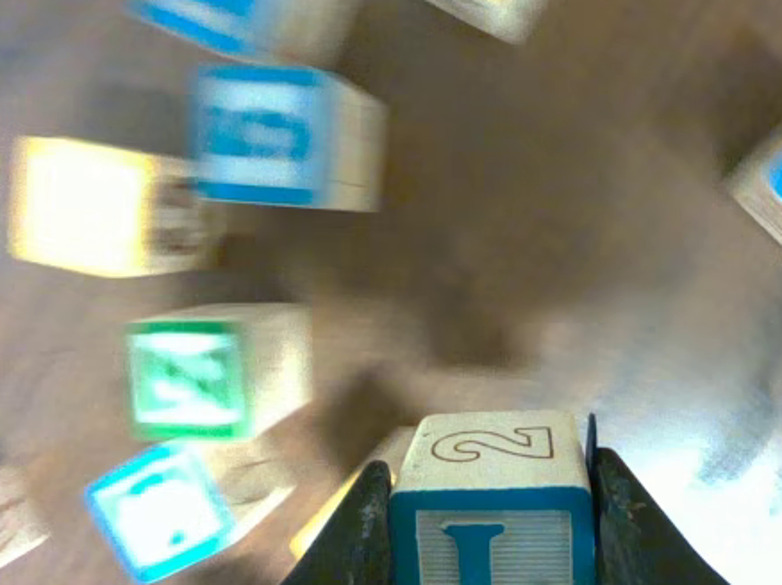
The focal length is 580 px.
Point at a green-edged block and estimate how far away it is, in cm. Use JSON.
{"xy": [220, 355], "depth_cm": 13.8}
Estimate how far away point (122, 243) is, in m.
0.14
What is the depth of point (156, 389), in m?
0.14
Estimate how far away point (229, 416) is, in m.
0.14
